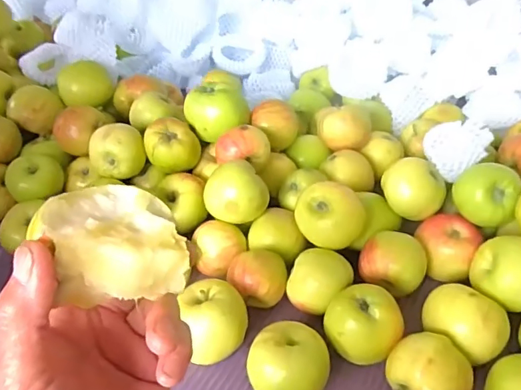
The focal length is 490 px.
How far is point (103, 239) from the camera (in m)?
0.193
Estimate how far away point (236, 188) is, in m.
0.463
